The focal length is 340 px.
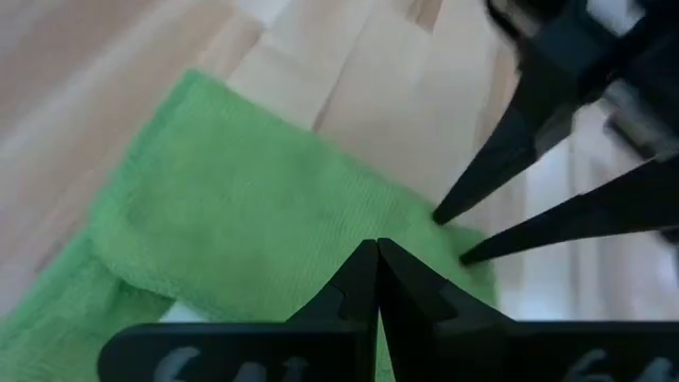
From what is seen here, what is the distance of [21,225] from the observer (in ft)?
0.34

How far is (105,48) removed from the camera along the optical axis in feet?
0.45

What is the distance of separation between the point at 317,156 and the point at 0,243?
11.0 cm

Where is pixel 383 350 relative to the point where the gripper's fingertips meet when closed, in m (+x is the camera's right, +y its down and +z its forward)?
(0.006, 0.042, 0.024)

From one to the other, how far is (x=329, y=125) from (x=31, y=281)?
124 millimetres

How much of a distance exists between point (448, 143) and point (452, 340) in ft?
0.53

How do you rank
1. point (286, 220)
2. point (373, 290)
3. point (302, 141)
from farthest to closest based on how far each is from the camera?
point (302, 141) → point (286, 220) → point (373, 290)

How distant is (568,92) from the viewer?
11.7 cm

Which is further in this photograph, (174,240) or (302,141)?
(302,141)

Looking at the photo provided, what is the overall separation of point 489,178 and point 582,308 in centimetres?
11.3

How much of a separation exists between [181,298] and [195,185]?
40 millimetres

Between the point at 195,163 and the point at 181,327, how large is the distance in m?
0.10

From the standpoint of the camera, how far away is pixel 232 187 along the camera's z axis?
5.13 inches

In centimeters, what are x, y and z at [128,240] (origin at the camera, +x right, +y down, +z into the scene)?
(-6.9, 1.5, 11.0)

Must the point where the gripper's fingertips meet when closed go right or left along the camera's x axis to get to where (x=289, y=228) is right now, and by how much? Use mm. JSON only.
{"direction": "left", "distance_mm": 31}

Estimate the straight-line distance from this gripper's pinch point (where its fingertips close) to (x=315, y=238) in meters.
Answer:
0.03

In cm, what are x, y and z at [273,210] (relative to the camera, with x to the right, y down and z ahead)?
(-2.7, 0.6, 13.4)

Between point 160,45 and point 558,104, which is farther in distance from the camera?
point 160,45

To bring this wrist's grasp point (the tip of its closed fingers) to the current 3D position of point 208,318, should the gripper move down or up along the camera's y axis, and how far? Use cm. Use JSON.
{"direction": "down", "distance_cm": 2.1}

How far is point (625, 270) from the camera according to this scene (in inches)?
8.64

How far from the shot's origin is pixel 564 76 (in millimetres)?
116

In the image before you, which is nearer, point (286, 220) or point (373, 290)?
point (373, 290)

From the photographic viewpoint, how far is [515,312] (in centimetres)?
16.9

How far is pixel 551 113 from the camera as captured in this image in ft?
0.41

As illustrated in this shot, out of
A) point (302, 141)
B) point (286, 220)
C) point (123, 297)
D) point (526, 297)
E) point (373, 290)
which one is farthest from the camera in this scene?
point (526, 297)

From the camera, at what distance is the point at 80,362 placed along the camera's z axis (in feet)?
0.32

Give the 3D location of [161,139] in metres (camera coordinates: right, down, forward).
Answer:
(-0.068, -0.021, 0.128)
